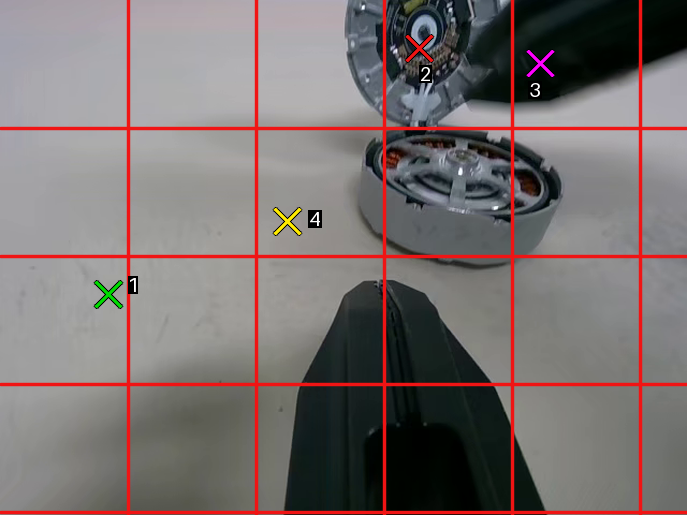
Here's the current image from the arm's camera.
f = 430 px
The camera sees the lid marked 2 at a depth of 9 inches.
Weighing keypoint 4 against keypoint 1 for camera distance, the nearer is keypoint 1.
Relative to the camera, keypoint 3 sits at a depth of 5 inches.
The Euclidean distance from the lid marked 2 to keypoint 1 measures 7 inches.
